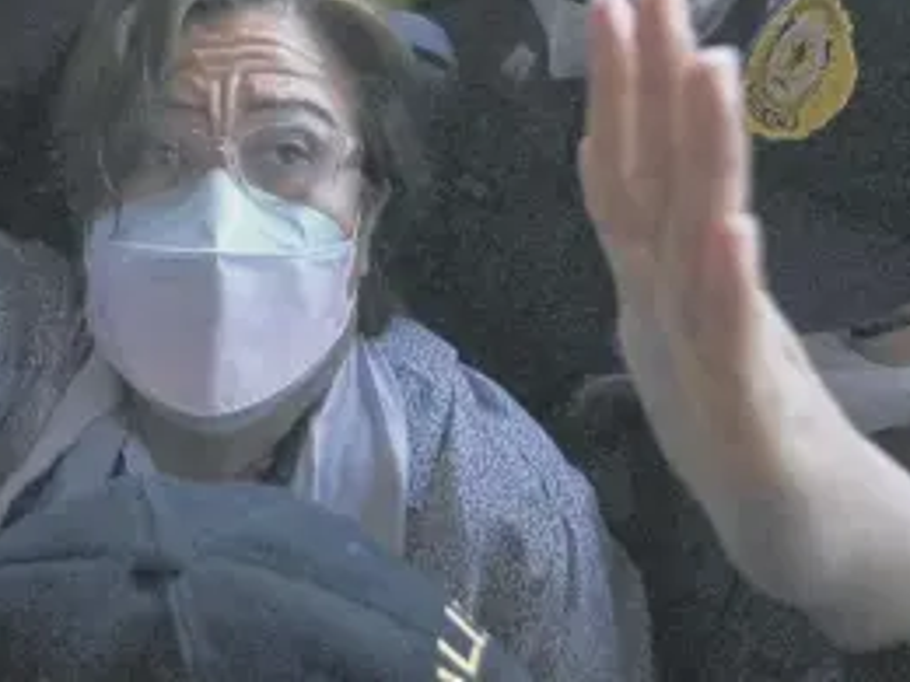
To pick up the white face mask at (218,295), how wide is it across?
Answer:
I'd estimate 0.14 metres.
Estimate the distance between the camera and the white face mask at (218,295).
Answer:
About 1.41 metres from the camera.
